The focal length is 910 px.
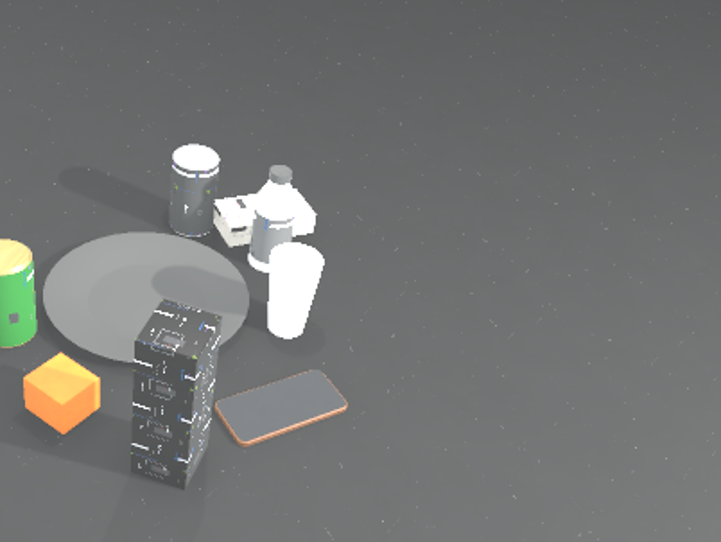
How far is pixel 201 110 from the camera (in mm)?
1624

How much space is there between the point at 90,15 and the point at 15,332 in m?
1.008

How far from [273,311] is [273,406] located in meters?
0.142

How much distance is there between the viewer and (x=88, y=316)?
1141 millimetres

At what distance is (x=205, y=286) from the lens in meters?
1.231

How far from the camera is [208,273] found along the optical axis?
124.7 cm

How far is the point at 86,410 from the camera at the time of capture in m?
1.010

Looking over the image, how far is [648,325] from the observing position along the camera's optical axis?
135.2cm

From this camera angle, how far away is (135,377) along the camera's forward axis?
88.0 centimetres

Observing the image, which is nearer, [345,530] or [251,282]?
[345,530]

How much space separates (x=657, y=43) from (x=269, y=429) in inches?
63.80

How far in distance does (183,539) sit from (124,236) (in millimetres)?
504

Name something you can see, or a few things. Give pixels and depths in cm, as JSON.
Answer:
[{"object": "box", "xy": [61, 393], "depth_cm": 97.3}, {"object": "bottle", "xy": [273, 218], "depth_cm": 123.3}, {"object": "cup", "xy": [291, 288], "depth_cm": 112.5}, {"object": "phone", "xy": [280, 406], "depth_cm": 107.8}]

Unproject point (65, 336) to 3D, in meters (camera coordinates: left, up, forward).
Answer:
(0.363, -0.080, 1.088)

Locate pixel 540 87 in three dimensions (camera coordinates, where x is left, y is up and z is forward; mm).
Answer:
(-373, 383, 1945)

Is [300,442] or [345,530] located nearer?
[345,530]

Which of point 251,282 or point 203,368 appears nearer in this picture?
point 203,368

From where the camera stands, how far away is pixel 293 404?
3.556ft
